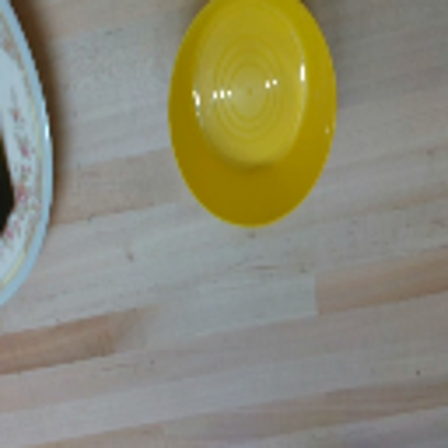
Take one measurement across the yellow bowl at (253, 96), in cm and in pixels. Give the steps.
Actual span ≈ 12.1 cm
Edge pixels: (169, 113), (334, 113)
Apparent span = 334 - 169 = 165 px
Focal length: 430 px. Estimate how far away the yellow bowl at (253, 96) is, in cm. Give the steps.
Depth = focal length * actual span / apparent span = 430 * 12.1 / 165 = 31.5 cm
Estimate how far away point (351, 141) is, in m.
0.337
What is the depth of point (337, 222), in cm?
35.9
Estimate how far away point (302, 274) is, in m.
0.376
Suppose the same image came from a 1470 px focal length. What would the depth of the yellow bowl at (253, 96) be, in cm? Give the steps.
Depth = focal length * actual span / apparent span = 1470 * 12.1 / 165 = 107.8 cm
